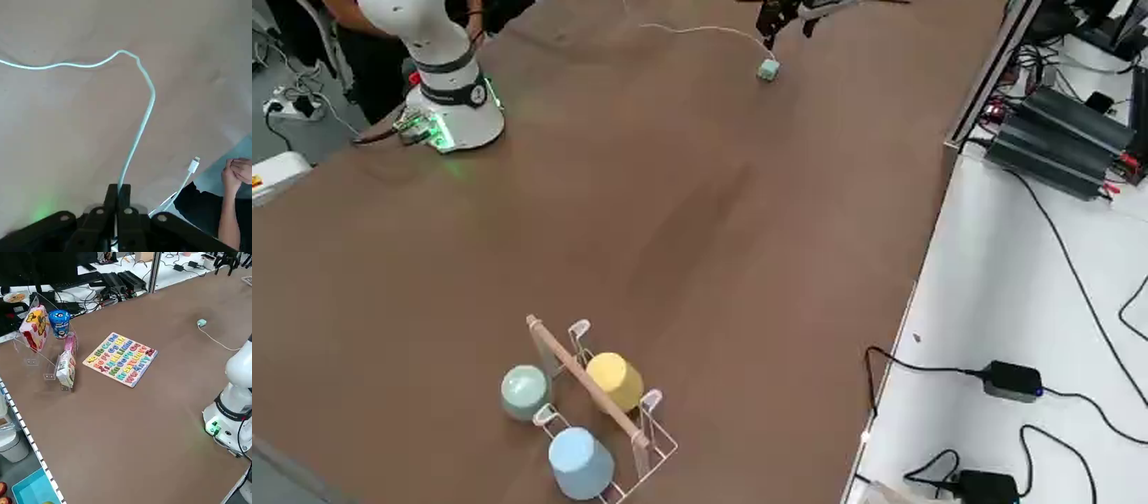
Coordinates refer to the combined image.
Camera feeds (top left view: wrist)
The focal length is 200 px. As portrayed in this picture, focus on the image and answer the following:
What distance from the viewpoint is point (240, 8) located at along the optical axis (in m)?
0.347

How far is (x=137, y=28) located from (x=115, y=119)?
0.584 ft

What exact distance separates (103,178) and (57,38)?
1.045ft

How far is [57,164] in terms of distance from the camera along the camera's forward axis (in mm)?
474

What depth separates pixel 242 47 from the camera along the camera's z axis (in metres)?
0.374

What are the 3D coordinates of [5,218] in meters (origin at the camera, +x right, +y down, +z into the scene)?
(-0.321, 0.246, 0.542)

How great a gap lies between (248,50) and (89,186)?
17.74 inches

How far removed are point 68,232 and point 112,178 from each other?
1.331 feet

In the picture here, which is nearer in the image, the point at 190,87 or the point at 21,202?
the point at 190,87

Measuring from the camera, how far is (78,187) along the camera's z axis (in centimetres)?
50.4

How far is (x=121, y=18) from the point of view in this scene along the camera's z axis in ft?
1.150

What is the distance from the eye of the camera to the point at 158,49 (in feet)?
1.221

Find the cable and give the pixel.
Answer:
(144, 123)

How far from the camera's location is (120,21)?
0.352 meters

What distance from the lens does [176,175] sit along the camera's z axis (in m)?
0.497

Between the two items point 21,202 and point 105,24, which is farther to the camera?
point 21,202

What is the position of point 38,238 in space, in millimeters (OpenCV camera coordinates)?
(-38, 49, 88)

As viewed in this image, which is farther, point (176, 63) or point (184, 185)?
point (184, 185)
